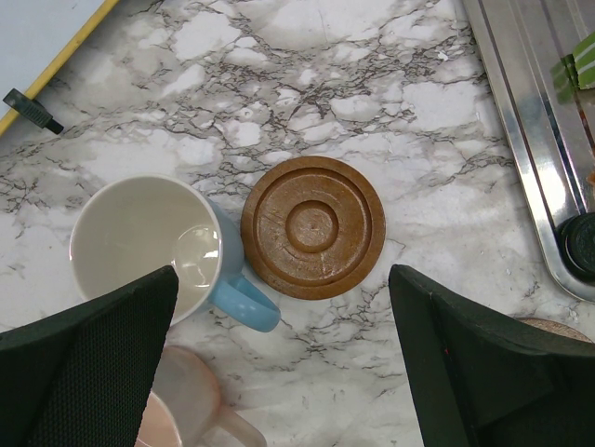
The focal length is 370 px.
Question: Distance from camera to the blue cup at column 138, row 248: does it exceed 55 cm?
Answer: No

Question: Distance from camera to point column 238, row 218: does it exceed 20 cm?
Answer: Yes

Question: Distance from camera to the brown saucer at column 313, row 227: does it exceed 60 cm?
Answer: No

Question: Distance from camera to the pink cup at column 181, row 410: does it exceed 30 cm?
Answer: No

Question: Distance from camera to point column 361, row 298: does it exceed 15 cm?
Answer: Yes

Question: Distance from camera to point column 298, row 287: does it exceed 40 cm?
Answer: No

